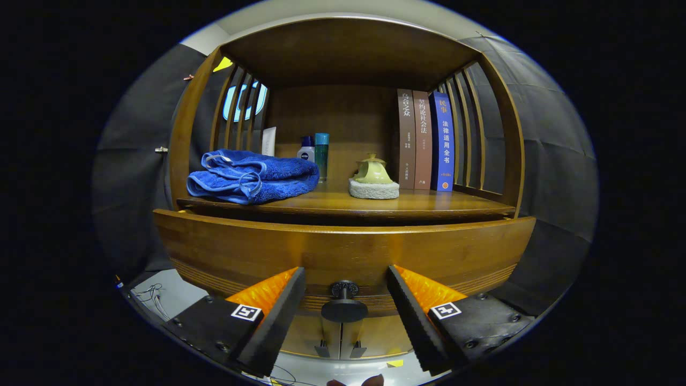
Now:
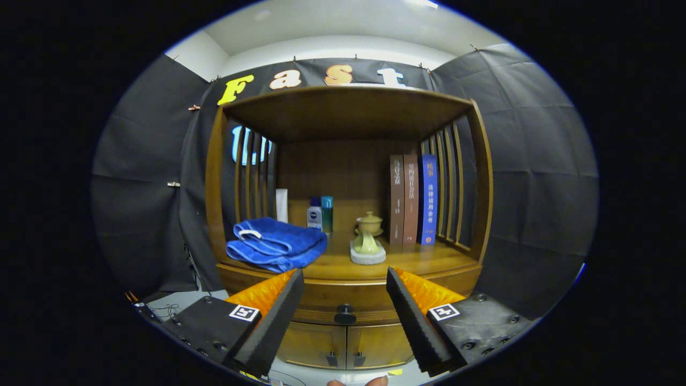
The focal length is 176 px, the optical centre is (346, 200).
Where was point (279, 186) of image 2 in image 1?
[267, 127]
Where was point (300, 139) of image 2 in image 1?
[297, 81]
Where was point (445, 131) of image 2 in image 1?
[455, 78]
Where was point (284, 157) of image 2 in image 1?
[277, 102]
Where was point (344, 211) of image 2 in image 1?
[341, 156]
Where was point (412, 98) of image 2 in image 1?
[423, 35]
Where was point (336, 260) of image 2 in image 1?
[330, 196]
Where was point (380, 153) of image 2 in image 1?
[384, 97]
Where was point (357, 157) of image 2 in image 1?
[359, 101]
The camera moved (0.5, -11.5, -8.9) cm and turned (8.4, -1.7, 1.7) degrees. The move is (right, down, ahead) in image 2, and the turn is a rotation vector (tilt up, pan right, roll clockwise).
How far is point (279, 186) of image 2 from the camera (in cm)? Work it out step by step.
In image 1: (267, 127)
Lens distortion: too large to triangulate
Estimated depth ≈ 61.4 cm
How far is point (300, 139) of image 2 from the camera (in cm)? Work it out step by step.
In image 1: (297, 81)
Lens distortion: too large to triangulate
Estimated depth ≈ 56.2 cm
